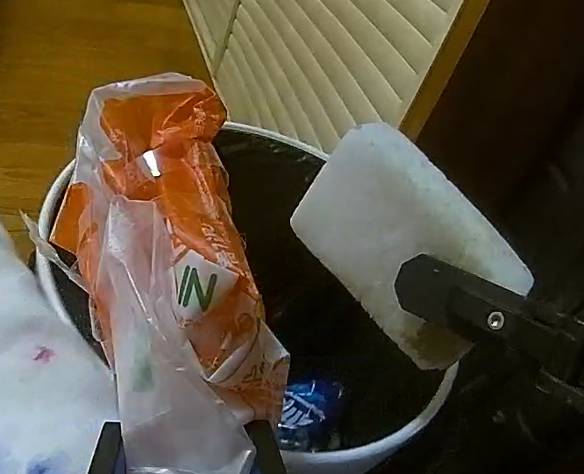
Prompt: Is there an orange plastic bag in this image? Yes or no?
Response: yes

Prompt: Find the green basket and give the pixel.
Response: This photo doesn't show any green basket.

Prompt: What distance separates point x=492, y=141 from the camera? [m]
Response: It's roughly 0.555 meters from the lens.

